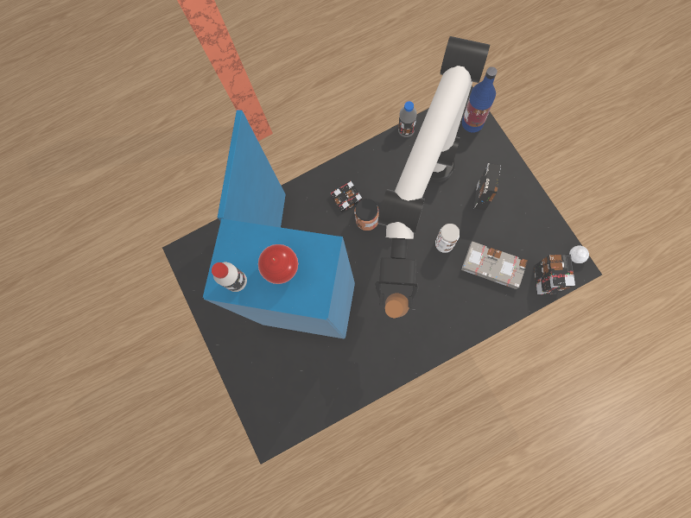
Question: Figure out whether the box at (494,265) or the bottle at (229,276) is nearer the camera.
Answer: bottle

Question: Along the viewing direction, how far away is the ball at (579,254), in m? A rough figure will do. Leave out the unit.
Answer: 1.5

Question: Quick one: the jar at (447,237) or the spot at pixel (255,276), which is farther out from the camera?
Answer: jar at (447,237)

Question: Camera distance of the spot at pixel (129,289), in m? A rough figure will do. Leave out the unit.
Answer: 2.7

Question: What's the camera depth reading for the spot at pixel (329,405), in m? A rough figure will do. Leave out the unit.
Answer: 1.5

